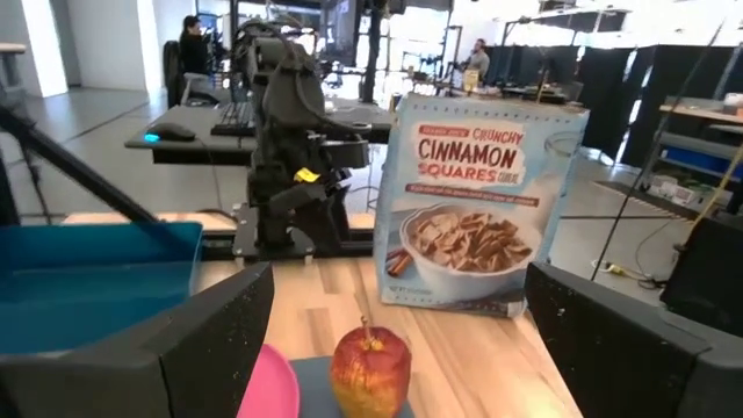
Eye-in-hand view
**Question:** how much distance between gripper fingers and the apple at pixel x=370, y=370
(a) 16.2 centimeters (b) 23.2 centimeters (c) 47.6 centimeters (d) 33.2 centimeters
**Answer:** (b)

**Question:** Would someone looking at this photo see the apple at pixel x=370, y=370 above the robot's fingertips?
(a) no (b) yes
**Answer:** (a)

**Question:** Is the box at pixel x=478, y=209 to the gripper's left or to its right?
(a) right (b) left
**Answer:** (a)

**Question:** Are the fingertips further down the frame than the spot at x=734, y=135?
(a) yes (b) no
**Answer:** (a)

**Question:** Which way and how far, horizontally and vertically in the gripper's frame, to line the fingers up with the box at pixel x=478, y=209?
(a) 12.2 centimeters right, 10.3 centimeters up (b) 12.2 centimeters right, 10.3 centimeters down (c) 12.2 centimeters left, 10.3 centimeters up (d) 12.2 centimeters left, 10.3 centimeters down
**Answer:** (b)

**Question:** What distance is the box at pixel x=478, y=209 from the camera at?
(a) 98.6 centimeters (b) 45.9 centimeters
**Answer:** (b)

